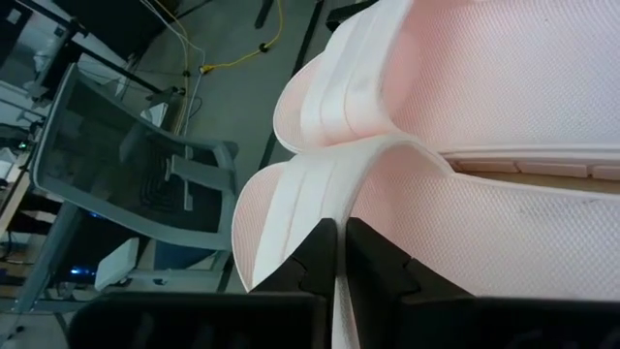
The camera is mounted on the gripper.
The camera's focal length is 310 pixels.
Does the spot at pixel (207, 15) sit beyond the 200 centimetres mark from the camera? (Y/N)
Y
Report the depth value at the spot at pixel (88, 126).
Approx. 91.9 centimetres
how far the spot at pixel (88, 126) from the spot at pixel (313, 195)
Approx. 105.1 centimetres
